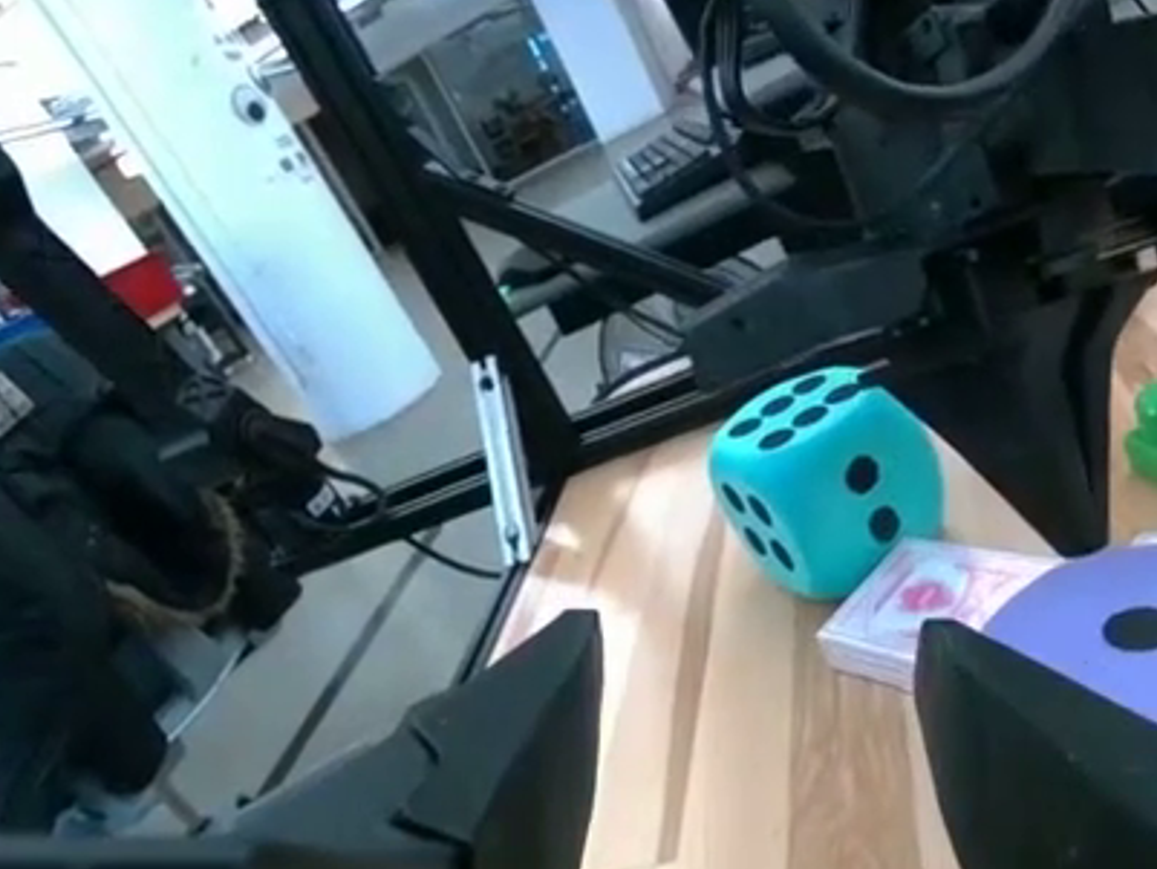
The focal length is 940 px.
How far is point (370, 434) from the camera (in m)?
4.393
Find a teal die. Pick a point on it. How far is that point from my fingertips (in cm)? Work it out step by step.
Where the fingertips would meet: at (765, 653), depth ≈ 10.9 cm
Teal die: at (823, 448), depth ≈ 39.9 cm
Ahead = object depth - fingertip depth = 39.9 - 10.9 = 29.0 cm
Right of the fingertips ≈ 5.3 cm
Down from the fingertips ≈ -3.7 cm
Straight-line distance = sqrt(ahead^2 + right^2 + down^2) = sqrt(29.0^2 + 5.3^2 + (-3.7)^2) = 29.7 cm
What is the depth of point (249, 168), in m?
3.972
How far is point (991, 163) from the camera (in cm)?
22.6
